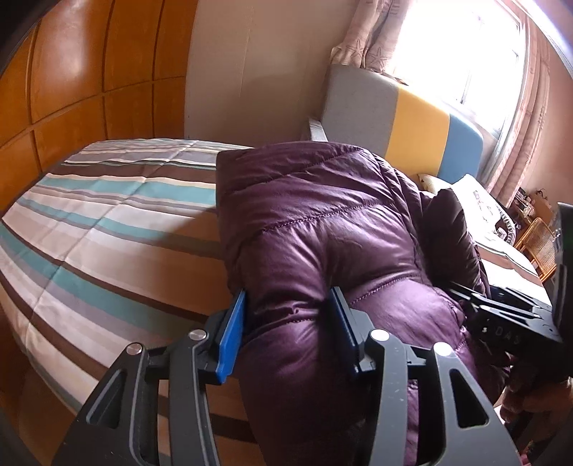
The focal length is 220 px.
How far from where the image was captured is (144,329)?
153 millimetres

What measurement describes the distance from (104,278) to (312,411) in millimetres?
233

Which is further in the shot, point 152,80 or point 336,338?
point 152,80

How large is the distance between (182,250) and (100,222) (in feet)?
0.51

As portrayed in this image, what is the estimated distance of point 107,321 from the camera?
145 mm

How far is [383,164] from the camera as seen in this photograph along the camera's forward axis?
184 millimetres

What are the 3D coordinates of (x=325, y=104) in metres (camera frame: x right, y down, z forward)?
(0.191, -0.664, 0.907)

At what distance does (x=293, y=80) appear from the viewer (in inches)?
42.40

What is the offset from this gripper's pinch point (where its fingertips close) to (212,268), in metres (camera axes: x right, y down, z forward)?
(-0.075, -0.008, 0.086)

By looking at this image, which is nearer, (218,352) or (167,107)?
(218,352)

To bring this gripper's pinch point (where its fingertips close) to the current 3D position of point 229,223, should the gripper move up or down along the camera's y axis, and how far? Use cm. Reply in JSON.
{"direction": "up", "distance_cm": 4.8}

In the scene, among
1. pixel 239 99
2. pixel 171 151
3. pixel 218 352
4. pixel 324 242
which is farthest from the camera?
pixel 239 99

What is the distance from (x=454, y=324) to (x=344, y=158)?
0.510 ft

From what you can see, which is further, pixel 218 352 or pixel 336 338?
pixel 336 338

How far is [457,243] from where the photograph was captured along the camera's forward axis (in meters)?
0.15

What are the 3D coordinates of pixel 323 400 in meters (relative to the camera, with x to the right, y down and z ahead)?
(0.015, 0.065, 0.072)

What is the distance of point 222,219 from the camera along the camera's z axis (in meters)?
0.16

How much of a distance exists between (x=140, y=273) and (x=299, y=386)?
19.7 centimetres

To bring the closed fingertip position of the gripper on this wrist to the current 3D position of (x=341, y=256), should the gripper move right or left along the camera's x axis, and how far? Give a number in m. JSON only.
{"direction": "right", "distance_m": 0.033}

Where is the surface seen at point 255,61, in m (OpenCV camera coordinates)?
(-0.185, -1.107, 1.012)

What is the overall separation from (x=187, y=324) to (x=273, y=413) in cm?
12.1

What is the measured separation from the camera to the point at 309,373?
3.22 inches

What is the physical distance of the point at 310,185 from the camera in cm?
15.9

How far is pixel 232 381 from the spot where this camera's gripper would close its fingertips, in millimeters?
82

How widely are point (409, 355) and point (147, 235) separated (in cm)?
27.7

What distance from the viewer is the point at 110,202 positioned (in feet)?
0.87

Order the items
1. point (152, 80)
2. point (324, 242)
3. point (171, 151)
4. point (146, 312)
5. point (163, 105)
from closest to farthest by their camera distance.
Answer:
1. point (324, 242)
2. point (146, 312)
3. point (171, 151)
4. point (152, 80)
5. point (163, 105)
